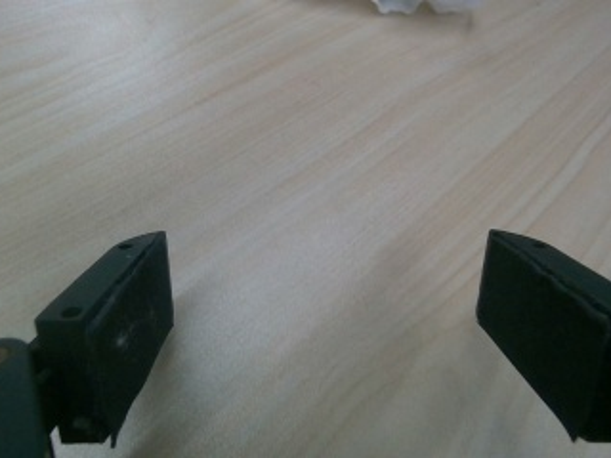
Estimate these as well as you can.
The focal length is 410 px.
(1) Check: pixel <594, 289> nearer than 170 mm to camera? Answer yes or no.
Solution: yes
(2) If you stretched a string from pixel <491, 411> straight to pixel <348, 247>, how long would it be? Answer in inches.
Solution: approx. 2.2 in
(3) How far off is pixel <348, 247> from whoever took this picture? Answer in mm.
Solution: approx. 124 mm
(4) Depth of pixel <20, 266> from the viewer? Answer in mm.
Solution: approx. 103 mm
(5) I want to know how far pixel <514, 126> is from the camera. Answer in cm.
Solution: approx. 16.6 cm
